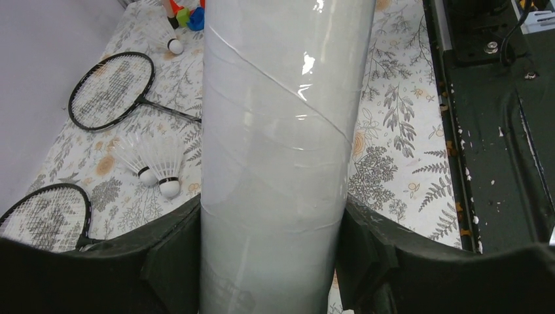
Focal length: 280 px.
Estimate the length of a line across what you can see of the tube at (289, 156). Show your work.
True size ≈ 5.0 cm
Edge pixels: (202, 155), (349, 158)
Apparent size = sqrt((349 - 202)^2 + (158 - 155)^2) = 147 px
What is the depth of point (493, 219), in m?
0.26
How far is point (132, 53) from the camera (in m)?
0.62
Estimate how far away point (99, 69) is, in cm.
64.4
